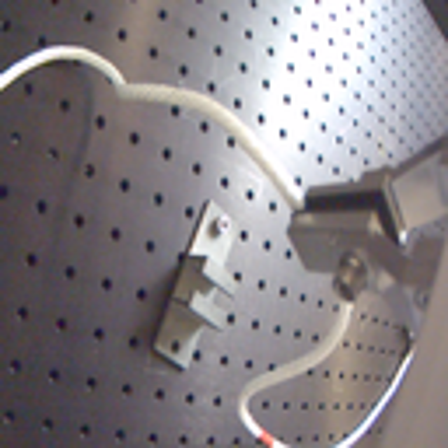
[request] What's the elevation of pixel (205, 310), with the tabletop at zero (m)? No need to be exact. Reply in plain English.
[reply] It's 0.03 m up.
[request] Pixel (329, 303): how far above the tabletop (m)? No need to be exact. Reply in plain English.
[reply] It's 0.00 m up.
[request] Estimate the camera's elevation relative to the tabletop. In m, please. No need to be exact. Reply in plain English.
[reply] It's 0.23 m up.
